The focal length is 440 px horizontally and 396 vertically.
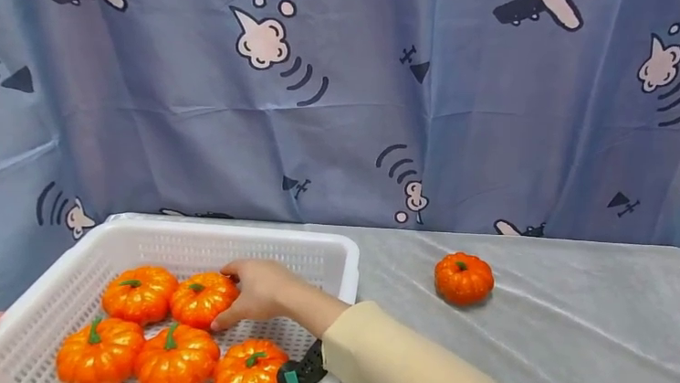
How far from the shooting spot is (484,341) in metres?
0.562

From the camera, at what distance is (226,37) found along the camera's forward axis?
24.07 inches

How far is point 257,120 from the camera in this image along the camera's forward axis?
2.224ft

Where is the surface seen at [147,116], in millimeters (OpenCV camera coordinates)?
(-281, -124, 683)

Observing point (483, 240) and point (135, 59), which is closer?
point (135, 59)

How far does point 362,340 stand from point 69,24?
0.603m

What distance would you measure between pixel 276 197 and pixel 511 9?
47.7 cm

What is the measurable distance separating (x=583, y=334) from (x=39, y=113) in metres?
0.780

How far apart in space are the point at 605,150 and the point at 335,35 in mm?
451

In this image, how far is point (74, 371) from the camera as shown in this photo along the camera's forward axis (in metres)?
0.503

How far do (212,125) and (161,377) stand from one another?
37.5cm

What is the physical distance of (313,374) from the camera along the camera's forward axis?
0.419 metres

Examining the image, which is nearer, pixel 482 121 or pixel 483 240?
pixel 482 121

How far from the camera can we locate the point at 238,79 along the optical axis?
64.4 centimetres

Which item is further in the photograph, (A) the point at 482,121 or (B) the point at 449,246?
(B) the point at 449,246

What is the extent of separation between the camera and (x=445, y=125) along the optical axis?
0.640m

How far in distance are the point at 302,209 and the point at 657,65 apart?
59.9 cm

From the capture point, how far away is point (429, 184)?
682 millimetres

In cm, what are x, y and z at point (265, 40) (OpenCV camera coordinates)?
(-10.2, -23.3, 61.6)

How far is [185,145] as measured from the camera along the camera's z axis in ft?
2.308

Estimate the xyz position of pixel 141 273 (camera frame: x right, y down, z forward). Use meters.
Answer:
(-0.251, 0.115, 0.607)
